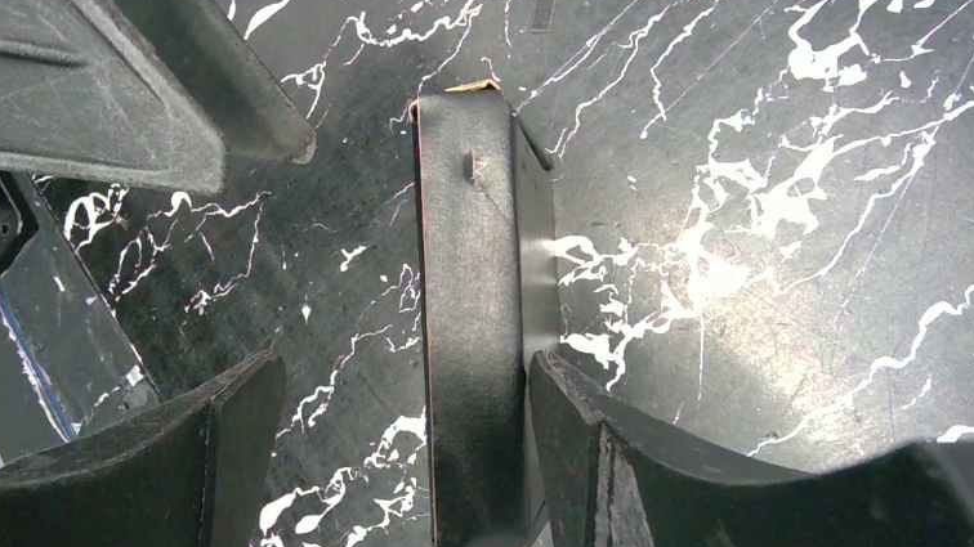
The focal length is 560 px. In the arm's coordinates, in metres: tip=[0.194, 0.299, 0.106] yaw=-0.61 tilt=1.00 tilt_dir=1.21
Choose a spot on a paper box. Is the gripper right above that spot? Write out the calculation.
Paper box: at (472, 331)
Going straight down, the gripper lands at: (489, 355)
Gap right in the picture ≈ 0.019 m, after correcting for the viewing angle (in raw pixels, the point is left of the landing spot)
Gap up in the picture ≈ 0.008 m
Picture right, in the arm's axes = (cos(yaw), sin(yaw)) = (cos(-0.61), sin(-0.61)) = (0.820, -0.573)
Picture up, in the arm's axes = (-sin(yaw), cos(yaw)) = (0.573, 0.820)
Move = gap right × picture right + gap up × picture up = 0.019 × (0.820, -0.573) + 0.008 × (0.573, 0.820) = (0.020, -0.004) m
Target = tip + move = (0.194, 0.299) + (0.020, -0.004) = (0.214, 0.295) m
Distance to move = √(0.020² + (-0.004)²) = 0.02040 m
Lined up (within 0.02 m)? 0.02040 ≥ 0.02, so no
